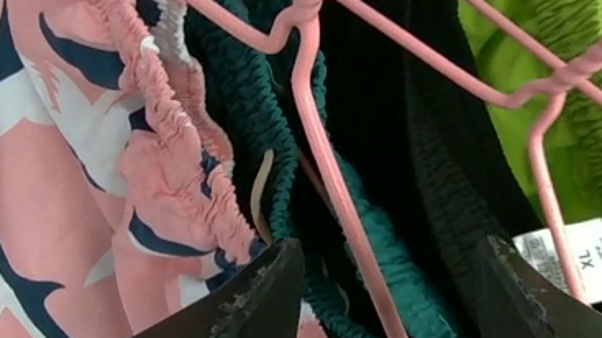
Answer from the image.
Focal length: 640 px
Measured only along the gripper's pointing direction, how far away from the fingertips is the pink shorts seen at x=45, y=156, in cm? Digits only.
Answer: 11.1
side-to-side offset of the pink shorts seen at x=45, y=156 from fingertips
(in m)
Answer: 0.160 left
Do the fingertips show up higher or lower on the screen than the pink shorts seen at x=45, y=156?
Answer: lower
